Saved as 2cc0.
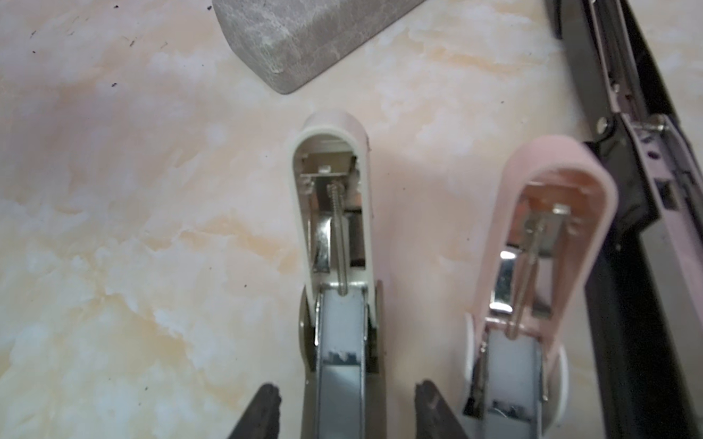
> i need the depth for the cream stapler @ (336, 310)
Around 119 mm
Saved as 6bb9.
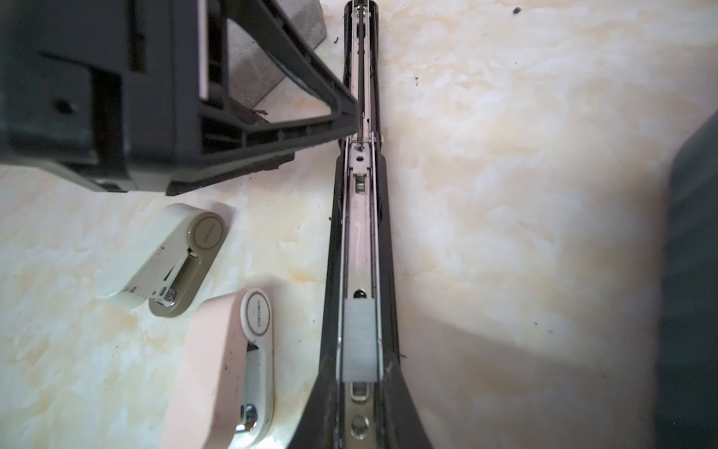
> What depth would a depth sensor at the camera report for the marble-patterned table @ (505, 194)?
Around 138 mm
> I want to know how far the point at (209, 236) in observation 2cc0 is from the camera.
Around 163 mm
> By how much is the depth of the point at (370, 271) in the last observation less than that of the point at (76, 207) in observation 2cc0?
67 mm
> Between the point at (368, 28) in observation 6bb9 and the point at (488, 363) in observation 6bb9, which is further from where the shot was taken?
The point at (368, 28) in observation 6bb9
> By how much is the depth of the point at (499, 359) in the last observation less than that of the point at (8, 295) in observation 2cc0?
50 mm
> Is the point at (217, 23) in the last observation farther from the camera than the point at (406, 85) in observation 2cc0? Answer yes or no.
No
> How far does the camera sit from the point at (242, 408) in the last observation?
Around 116 mm
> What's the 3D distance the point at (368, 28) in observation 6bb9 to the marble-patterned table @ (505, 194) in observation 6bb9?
Around 150 mm
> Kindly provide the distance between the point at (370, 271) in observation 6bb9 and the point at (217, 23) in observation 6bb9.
Around 96 mm
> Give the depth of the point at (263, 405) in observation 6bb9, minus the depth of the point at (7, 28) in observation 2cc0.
-151 mm
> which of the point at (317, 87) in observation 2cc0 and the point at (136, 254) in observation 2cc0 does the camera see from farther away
The point at (317, 87) in observation 2cc0
